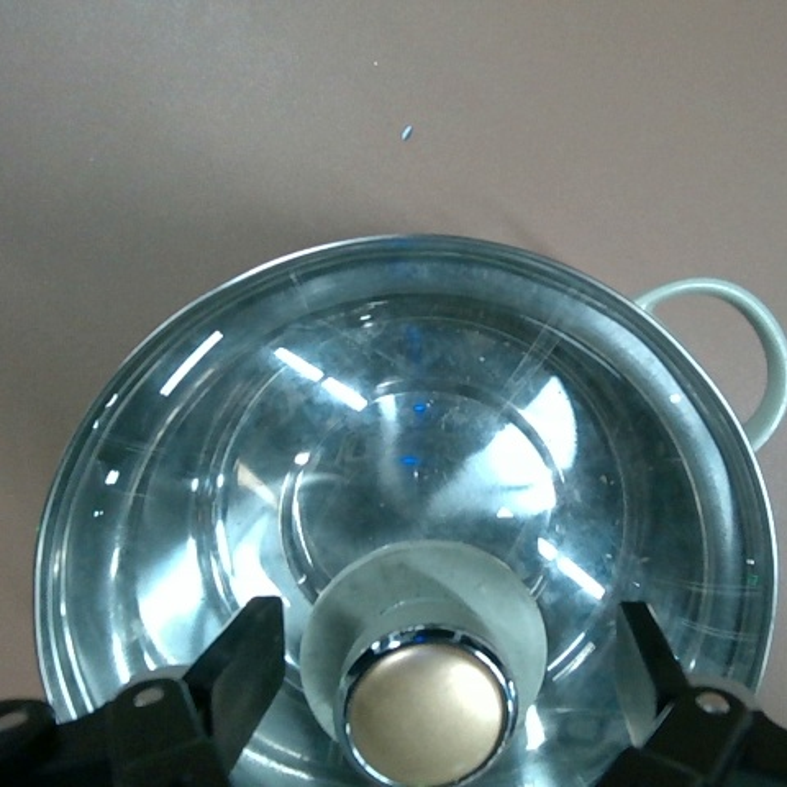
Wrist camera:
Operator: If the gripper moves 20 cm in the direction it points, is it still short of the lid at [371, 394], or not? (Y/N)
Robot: N
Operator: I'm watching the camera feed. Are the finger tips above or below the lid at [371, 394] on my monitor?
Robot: The finger tips appear below the lid at [371, 394] in the photo.
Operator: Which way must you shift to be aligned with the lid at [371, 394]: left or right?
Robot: The answer is left.
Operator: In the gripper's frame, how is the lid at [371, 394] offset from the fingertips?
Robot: Shift 4.2 cm left, 5.5 cm up and 12.2 cm forward.
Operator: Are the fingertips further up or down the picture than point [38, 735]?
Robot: In the picture, the fingertips appear further up.
